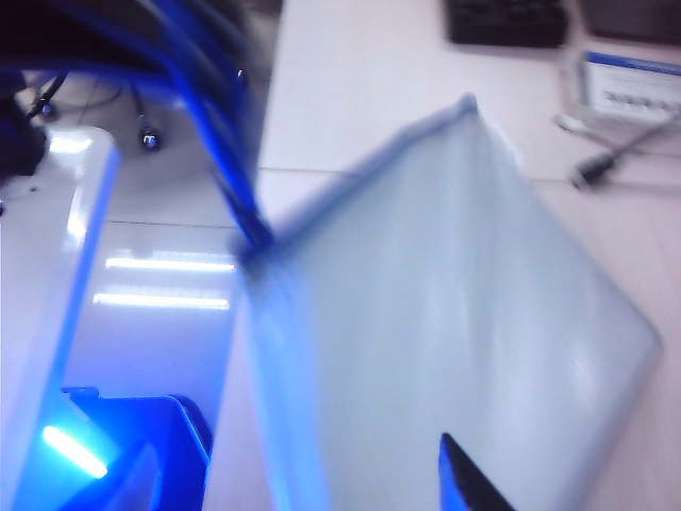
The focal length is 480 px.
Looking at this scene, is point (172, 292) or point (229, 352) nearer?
point (229, 352)

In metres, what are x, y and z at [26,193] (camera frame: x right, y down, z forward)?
(-0.286, -0.054, 0.434)

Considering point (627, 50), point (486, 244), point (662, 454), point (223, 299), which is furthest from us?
point (223, 299)

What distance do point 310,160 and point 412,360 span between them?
0.21 metres

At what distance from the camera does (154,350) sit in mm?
1117

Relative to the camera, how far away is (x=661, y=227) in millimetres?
435

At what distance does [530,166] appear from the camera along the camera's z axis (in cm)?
46.8

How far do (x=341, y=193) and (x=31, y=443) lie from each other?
30.2 cm

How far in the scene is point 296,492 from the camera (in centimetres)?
31.1

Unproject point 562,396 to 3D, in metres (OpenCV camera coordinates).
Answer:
(0.156, 0.103, 0.351)

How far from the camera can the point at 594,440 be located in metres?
0.34

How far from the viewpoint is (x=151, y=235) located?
1.29 m

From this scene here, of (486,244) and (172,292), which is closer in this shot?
(486,244)

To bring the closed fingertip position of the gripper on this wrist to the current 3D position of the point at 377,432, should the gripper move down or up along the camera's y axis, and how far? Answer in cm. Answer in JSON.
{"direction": "down", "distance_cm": 8.5}

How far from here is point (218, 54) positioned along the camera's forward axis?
8.9 centimetres

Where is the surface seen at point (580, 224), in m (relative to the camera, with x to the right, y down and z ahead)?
(0.209, -0.027, 0.434)

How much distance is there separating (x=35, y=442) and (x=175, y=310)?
0.86m

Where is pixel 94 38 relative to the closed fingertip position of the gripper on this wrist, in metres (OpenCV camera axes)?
(-0.045, -0.083, 0.007)

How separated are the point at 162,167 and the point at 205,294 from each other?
449mm

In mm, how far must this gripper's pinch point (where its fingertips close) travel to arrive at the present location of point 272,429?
252

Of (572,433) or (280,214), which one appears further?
(280,214)

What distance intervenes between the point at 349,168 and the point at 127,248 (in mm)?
990

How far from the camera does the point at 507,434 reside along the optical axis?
336mm

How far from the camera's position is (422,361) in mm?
361

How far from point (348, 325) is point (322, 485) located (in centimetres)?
11.4

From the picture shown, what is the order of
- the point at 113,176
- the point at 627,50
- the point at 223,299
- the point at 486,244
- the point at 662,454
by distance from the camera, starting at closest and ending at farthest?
the point at 662,454, the point at 486,244, the point at 113,176, the point at 627,50, the point at 223,299

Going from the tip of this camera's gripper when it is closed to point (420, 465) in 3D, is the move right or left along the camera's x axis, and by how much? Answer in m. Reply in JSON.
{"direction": "right", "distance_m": 0.058}
